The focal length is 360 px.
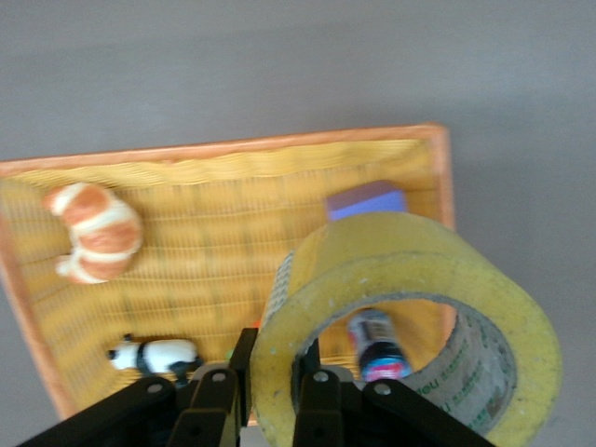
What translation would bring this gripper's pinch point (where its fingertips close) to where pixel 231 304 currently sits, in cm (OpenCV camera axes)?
(-6.6, 2.2, 23.1)

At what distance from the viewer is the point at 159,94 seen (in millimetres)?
338

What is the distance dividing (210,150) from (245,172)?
5.5 cm

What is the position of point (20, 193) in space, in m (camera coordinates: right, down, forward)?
(-0.252, -0.031, 0.322)

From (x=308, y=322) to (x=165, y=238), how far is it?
28.7cm

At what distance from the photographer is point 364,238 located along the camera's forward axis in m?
0.131

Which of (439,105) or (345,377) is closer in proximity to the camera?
(345,377)

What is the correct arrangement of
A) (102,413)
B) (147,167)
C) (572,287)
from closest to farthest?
(102,413) → (147,167) → (572,287)

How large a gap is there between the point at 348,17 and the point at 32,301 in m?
0.393

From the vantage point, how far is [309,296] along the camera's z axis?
0.122 metres

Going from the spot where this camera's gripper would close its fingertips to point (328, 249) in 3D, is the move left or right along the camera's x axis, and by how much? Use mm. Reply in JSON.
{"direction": "right", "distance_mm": 21}

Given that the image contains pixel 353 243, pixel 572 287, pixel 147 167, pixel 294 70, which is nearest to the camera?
pixel 353 243

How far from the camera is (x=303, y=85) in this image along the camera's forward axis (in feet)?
1.118

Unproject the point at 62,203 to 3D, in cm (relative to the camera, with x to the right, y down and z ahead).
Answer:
(-21.2, -2.1, 31.9)

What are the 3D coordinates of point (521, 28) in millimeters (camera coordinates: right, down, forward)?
(205, -186, 334)

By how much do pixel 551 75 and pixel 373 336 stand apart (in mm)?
306

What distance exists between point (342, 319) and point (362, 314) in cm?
2.6

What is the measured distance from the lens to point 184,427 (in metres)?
0.087

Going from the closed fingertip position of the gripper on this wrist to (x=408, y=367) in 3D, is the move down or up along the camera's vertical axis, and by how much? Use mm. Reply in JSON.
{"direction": "down", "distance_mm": 65}

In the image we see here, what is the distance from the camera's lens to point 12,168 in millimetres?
296

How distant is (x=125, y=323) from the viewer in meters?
0.399

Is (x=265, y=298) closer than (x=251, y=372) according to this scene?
No

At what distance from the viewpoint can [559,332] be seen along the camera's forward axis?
0.426 meters

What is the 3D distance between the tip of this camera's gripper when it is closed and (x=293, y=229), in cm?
21.9

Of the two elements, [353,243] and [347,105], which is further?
[347,105]

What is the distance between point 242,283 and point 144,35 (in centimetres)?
25.5

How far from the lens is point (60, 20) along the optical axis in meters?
0.319
